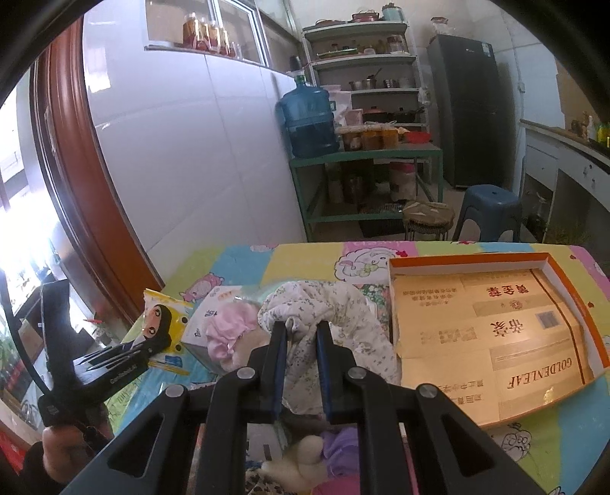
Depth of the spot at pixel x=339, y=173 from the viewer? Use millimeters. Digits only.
1885
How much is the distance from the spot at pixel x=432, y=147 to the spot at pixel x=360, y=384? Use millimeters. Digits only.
1298
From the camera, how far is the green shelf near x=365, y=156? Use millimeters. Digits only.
1062
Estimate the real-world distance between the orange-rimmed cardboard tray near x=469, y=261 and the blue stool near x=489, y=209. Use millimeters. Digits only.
779
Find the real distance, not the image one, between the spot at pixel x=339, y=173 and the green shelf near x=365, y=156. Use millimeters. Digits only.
858
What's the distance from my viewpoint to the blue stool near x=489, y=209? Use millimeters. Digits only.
746
